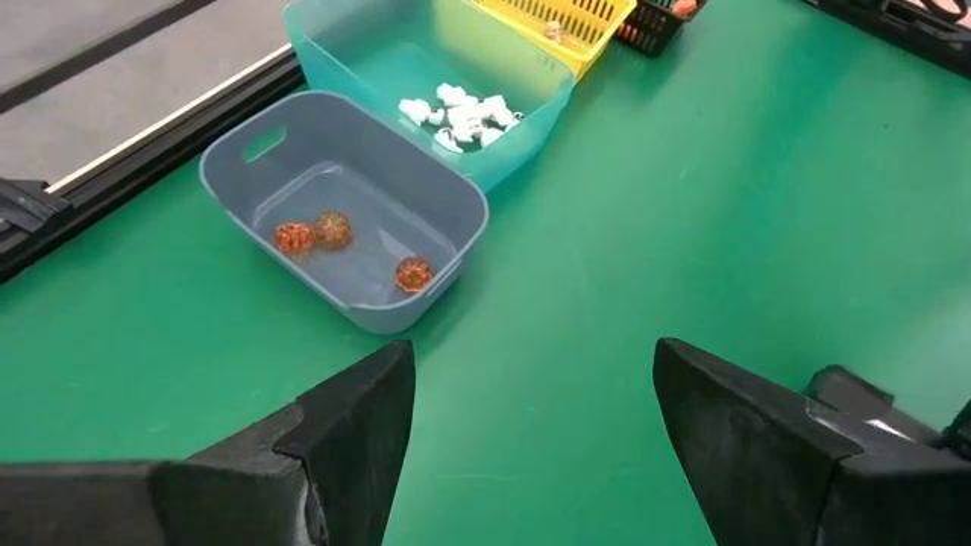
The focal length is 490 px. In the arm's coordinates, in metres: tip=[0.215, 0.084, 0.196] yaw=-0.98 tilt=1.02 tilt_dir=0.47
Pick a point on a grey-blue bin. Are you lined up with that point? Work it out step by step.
Grey-blue bin: at (290, 182)
Going straight down, the gripper lands at: (443, 532)
Error right in the image ≈ -0.123 m
Error up in the image ≈ 0.209 m
Image right, in the arm's axes = (cos(yaw), sin(yaw)) = (cos(-0.98), sin(-0.98)) = (0.557, -0.830)
Image up, in the arm's axes = (-sin(yaw), cos(yaw)) = (0.830, 0.557)
Move = error right · image right + error up · image up = -0.123 · (0.557, -0.830) + 0.209 · (0.830, 0.557) = (0.105, 0.219) m
Target = tip + move = (0.215, 0.084) + (0.105, 0.219) = (0.320, 0.303) m
Length of the move = √(0.105² + 0.219²) = 0.243 m
Lined up (within 0.02 m)? 0.243 ≥ 0.02, so no
